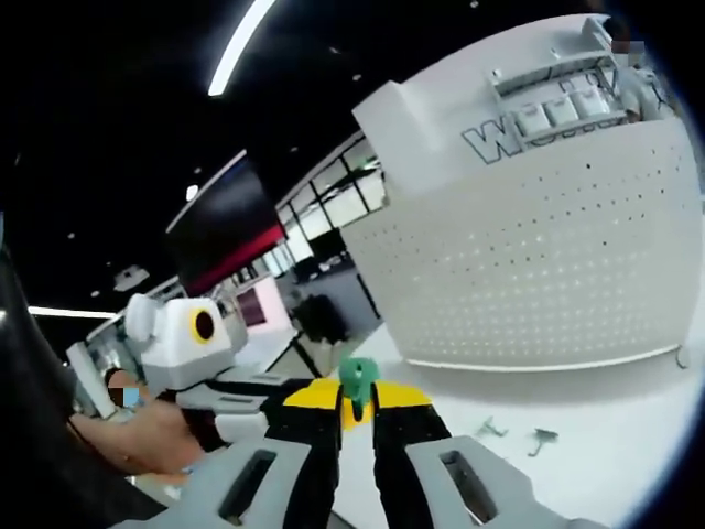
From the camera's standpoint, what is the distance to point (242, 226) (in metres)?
0.697

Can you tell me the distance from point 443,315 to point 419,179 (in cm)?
247.3

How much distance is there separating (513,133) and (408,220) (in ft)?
8.294

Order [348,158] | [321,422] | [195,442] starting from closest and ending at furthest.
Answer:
[321,422]
[195,442]
[348,158]

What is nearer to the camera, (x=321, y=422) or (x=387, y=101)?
(x=321, y=422)

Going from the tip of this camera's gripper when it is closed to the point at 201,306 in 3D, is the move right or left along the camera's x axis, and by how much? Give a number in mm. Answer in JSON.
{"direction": "left", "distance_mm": 129}

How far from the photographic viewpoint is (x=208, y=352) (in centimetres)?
14.5

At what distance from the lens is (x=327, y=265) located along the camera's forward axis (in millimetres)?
3176

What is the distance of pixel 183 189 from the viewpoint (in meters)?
2.548

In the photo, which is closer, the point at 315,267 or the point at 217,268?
the point at 217,268

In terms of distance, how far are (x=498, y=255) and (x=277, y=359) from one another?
0.707m

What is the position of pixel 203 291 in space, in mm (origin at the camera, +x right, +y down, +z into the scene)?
(-641, 77, 823)

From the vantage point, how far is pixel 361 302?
8.173 ft

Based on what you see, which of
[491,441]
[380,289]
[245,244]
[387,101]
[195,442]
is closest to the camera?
[195,442]

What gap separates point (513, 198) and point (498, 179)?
34mm

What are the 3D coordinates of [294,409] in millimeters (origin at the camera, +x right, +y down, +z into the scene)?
(-23, 51, 74)

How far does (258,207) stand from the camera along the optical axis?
66.8cm

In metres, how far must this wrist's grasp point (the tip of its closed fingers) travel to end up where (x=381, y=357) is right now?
0.554

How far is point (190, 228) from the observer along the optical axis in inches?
28.82

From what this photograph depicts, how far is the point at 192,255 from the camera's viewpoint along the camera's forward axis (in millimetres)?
770

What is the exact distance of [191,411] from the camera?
0.103 meters

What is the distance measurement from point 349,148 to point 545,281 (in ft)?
13.452

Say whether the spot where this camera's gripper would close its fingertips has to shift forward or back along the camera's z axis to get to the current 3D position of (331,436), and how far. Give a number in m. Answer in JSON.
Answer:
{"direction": "back", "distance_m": 0.068}

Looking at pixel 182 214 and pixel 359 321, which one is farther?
pixel 359 321

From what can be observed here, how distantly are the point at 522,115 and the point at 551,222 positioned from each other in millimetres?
1932

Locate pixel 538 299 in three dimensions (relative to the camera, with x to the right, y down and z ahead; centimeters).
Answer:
(27.8, 4.0, 27.8)

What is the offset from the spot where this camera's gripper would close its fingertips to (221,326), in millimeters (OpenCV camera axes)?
(-125, -10, 42)
